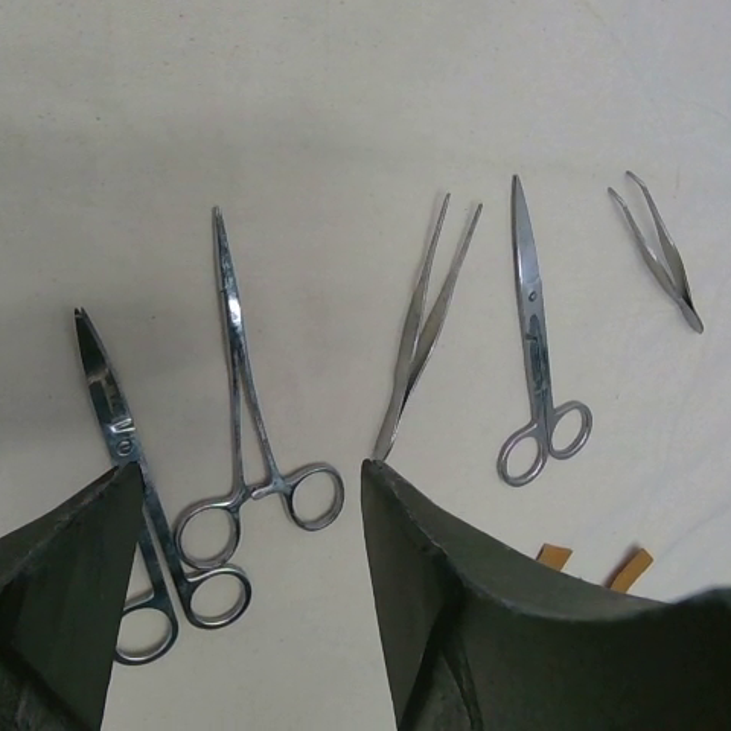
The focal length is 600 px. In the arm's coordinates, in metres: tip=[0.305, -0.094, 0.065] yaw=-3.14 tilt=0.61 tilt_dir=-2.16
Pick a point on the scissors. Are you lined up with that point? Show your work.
Scissors: at (544, 414)
Spot straight below the gripper: (199, 391)
Error right in the image ≈ 0.156 m
Error up in the image ≈ -0.033 m
Image right, in the arm's axes = (cos(yaw), sin(yaw)) = (cos(-3.14), sin(-3.14)) = (-1.000, -0.002)
Image up, in the arm's axes = (-sin(yaw), cos(yaw)) = (0.002, -1.000)
Move = error right · image right + error up · image up = 0.156 · (-1.000, -0.002) + (-0.033) · (0.002, -1.000) = (-0.156, 0.033) m
New position = tip + move = (0.305, -0.094) + (-0.156, 0.033) = (0.149, -0.061) m
Length of the move = √((-0.156)² + 0.033²) = 0.159 m
Lined up (within 0.02 m)? 0.159 ≥ 0.02, so no
